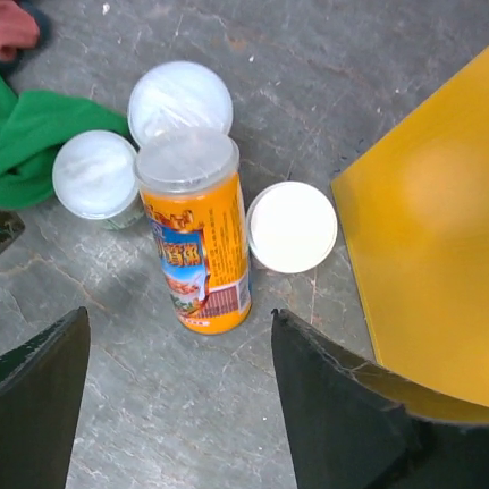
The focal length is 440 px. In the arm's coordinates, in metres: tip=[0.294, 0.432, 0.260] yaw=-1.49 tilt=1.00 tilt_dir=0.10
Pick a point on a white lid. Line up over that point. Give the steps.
White lid: at (292, 216)
Going straight down, the gripper lands at: (189, 322)
Gap right in the picture ≈ 0.074 m
Gap up in the picture ≈ 0.075 m
Picture right, in the arm's axes = (cos(yaw), sin(yaw)) = (cos(-1.49), sin(-1.49)) = (0.081, -0.997)
Picture up, in the arm's axes = (-sin(yaw), cos(yaw)) = (0.997, 0.081)
Move = gap right * picture right + gap up * picture up = 0.074 * (0.081, -0.997) + 0.075 * (0.997, 0.081) = (0.081, -0.068) m
Target = tip + move = (0.294, 0.432) + (0.081, -0.068) = (0.375, 0.364) m
Length of the move = sqrt(0.081^2 + (-0.068)^2) = 0.106 m
Already lined up (within 0.02 m)? 0.106 >= 0.02, so no
